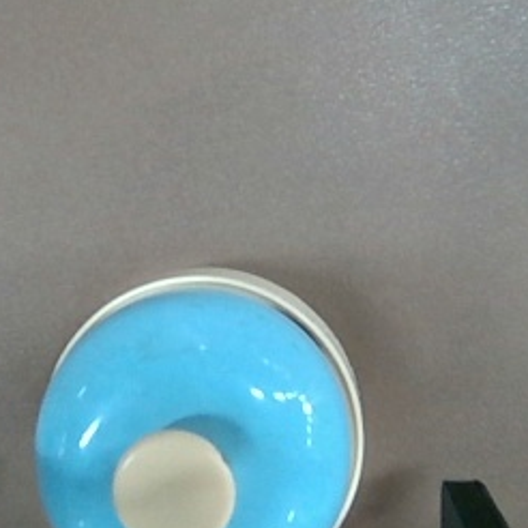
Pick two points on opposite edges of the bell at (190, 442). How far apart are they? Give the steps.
Actual size ≈ 5.9 cm
Endpoints: (37, 442), (361, 442)
Apparent size = 361 - 37 = 324 px
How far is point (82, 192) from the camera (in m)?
0.175
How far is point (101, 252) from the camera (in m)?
0.175
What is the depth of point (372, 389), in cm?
17.1
